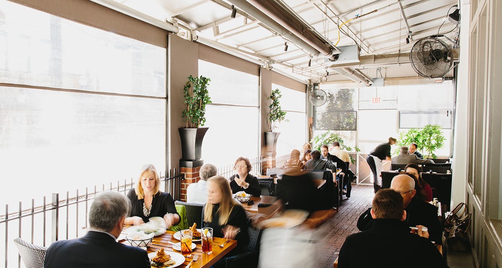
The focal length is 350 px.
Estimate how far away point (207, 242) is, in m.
2.635
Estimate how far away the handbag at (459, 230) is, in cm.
308.0
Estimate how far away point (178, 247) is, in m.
2.744
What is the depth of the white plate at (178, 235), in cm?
291.4
